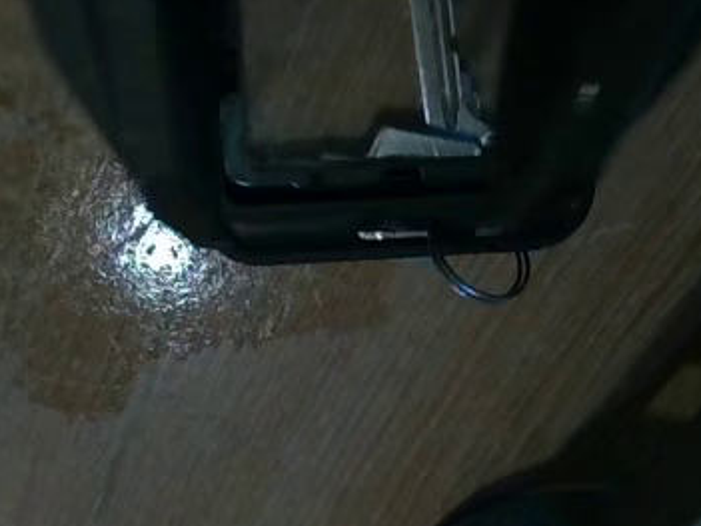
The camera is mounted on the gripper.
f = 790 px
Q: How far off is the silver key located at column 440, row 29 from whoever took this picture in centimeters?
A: Somewhere near 12.7 cm.
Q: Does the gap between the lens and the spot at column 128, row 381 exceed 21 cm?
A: no
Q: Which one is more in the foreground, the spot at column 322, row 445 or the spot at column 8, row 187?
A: Looks like the spot at column 8, row 187.
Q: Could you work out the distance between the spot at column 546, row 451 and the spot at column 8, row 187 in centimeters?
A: It's about 13.3 cm.
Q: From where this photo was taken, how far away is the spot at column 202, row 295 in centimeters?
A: Looks like 14.9 cm.
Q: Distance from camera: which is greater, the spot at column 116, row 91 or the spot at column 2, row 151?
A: The spot at column 2, row 151, it's more distant.
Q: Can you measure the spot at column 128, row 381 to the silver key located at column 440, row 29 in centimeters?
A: Just about 8.9 cm.
